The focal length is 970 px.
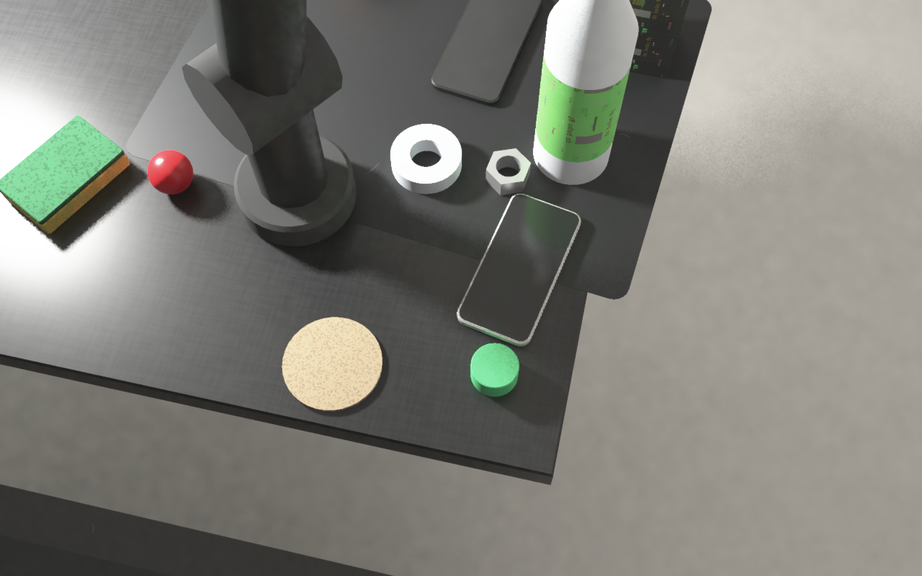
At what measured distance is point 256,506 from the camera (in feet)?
5.153

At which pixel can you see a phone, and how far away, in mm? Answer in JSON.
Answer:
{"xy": [519, 269], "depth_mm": 909}

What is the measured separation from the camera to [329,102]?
39.56 inches

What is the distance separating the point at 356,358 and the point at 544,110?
0.283m

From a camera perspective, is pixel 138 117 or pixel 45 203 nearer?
pixel 45 203

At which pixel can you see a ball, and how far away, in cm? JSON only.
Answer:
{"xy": [170, 172], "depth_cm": 92.2}

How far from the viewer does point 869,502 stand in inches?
61.78

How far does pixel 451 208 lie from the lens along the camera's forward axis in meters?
0.948

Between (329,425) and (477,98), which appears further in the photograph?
(477,98)

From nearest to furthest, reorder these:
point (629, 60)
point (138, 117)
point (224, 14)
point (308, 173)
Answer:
point (224, 14)
point (629, 60)
point (308, 173)
point (138, 117)

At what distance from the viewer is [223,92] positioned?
0.735m

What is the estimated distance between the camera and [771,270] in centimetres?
175.6

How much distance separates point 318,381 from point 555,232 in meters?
0.264

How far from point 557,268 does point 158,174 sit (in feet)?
1.271

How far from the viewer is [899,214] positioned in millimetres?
1807

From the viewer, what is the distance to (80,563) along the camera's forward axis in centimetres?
44.0

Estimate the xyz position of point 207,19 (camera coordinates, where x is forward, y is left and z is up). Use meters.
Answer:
(1.054, 0.275, 0.291)

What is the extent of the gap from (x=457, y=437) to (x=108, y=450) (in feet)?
3.192

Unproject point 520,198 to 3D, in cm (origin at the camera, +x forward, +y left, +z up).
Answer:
(94.3, -5.8, 8.7)
